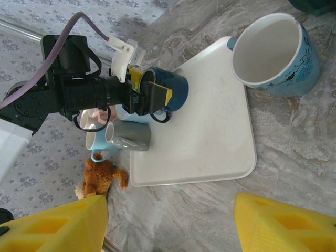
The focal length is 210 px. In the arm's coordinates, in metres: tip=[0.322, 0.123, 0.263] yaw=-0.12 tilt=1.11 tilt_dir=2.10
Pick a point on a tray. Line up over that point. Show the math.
Tray: at (210, 131)
Spot straight below the gripper: (331, 199)
Error right in the picture ≈ -0.164 m
Error up in the picture ≈ 0.129 m
Picture right, in the arm's axes = (cos(yaw), sin(yaw)) = (cos(-0.12), sin(-0.12)) = (0.993, -0.120)
Picture up, in the arm's axes = (-sin(yaw), cos(yaw)) = (0.120, 0.993)
Move = error right · picture right + error up · picture up = -0.164 · (0.993, -0.120) + 0.129 · (0.120, 0.993) = (-0.147, 0.148) m
New position = tip + move = (0.322, 0.123) + (-0.147, 0.148) = (0.175, 0.271) m
Length of the move = √((-0.147)² + 0.148²) = 0.209 m
Already lined up (within 0.02 m)? 0.209 ≥ 0.02, so no
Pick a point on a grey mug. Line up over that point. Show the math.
Grey mug: at (128, 135)
Spot straight below the gripper: (331, 199)
Error right in the picture ≈ -0.367 m
Error up in the picture ≈ 0.161 m
Picture right, in the arm's axes = (cos(yaw), sin(yaw)) = (cos(-0.12), sin(-0.12)) = (0.993, -0.120)
Picture up, in the arm's axes = (-sin(yaw), cos(yaw)) = (0.120, 0.993)
Move = error right · picture right + error up · picture up = -0.367 · (0.993, -0.120) + 0.161 · (0.120, 0.993) = (-0.345, 0.204) m
New position = tip + move = (0.322, 0.123) + (-0.345, 0.204) = (-0.023, 0.327) m
Length of the move = √((-0.345)² + 0.204²) = 0.401 m
Already lined up (within 0.02 m)? 0.401 ≥ 0.02, so no
